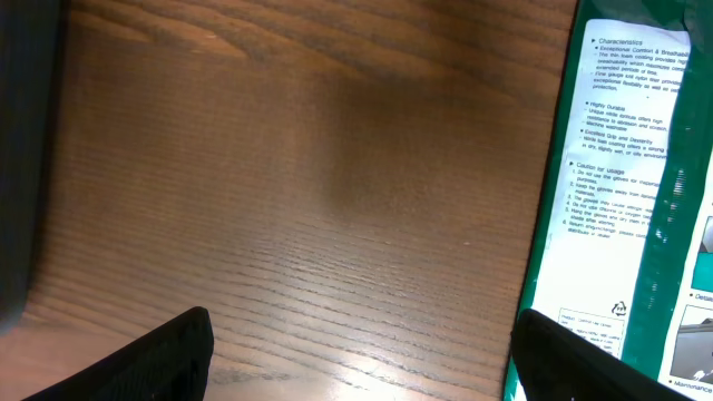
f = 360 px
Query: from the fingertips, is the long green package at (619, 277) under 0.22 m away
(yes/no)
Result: Yes
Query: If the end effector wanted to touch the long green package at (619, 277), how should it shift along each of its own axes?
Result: Right 0.139 m, down 0.048 m and forward 0.083 m
